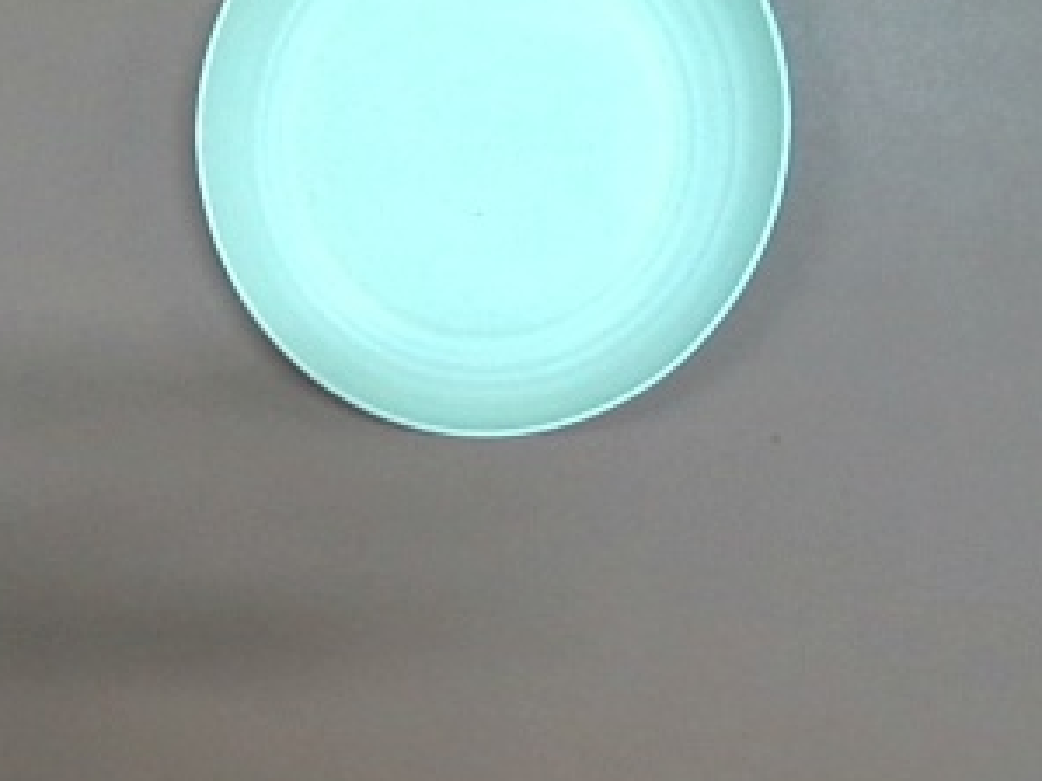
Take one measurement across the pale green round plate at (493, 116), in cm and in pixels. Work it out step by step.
Real size ≈ 22.7 cm
Edges: (196, 125), (789, 125)
Size in pixels = 789 − 196 = 593 px
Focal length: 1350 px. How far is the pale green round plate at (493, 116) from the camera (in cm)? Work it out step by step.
Depth = focal length × real size ÷ size in pixels = 1350 × 22.7 ÷ 593 = 51.7 cm
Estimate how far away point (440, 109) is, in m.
0.526
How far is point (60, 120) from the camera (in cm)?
54.2
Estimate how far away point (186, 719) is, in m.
0.616
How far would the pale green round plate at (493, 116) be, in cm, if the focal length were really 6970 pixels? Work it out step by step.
Depth = focal length × real size ÷ size in pixels = 6970 × 22.7 ÷ 593 = 266.8 cm
